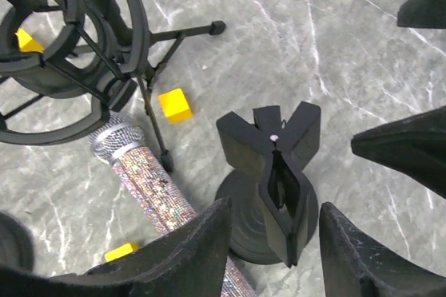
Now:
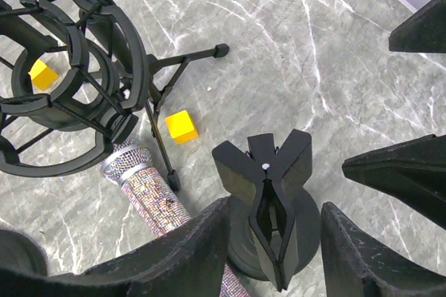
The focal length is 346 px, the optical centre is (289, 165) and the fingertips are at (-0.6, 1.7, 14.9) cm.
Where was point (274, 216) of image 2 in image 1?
[282, 191]
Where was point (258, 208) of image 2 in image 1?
[269, 178]
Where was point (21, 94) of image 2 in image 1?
[9, 52]
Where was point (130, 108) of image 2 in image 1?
[129, 72]
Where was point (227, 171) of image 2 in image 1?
[232, 142]
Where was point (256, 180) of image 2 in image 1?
[264, 151]
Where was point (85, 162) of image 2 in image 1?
[79, 130]
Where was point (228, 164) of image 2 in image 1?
[233, 135]
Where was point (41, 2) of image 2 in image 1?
out of view
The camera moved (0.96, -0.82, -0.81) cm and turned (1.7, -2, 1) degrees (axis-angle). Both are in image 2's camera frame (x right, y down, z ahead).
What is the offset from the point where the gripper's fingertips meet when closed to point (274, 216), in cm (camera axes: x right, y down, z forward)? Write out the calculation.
Match in image 1: (282, 191)
Lens distortion: small
With the camera's turn undone = (282, 191) rotated by (-1.7, 2, -1) degrees = (295, 201)
Parallax in x = 295 − 274 = 21 px
Pixels from centre = 295 − 289 = 6 px
Depth = (focal length × move right − pixels from centre × move ahead) / parallax = (346 × 0.96 − 6 × (-0.81)) / 21 = (332.16 − (-4.86)) / 21 = 337.02 / 21 = 16.0 cm
Right of the camera = (x − centre x) × depth / focal length = (274 − 289) × 16.0 / 346 = -0.7 cm
Down from the camera = (y − centre y) × depth / focal length = (216 − 165) × 16.0 / 346 = 2.4 cm
Offset = (right, down, depth) − fingertips = (-0.7, 2.4, 16.0) − (-0.6, 1.7, 14.9) = (-0.1, 0.7, 1.1) cm
If I closed now, would that point be between the fingertips? maybe
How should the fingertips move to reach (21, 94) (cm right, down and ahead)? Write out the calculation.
Match in image 1: (9, 52)
Lens distortion: small
With the camera's turn undone = (9, 52) rotated by (-1.7, 2, -1) degrees = (29, 71)
Parallax in y = 71 − 94 = -23 px
Pixels from centre = 71 − 165 = -94 px
Depth = (focal length × move down − pixels from centre × move ahead) / parallax = (346 × (-0.82) − (-94) × (-0.81)) / (-23) = (-283.72 − 76.14) / (-23) = -359.86 / (-23) = 15.6 cm
Right of the camera ≈ -12.2 cm
Down from the camera ≈ -3.3 cm
Offset = (right, down, depth) − fingertips = (-12.2, -3.3, 15.6) − (-0.6, 1.7, 14.9) = (-11.6, -5.0, 0.7) cm
If I closed now, would that point be between the fingertips? no
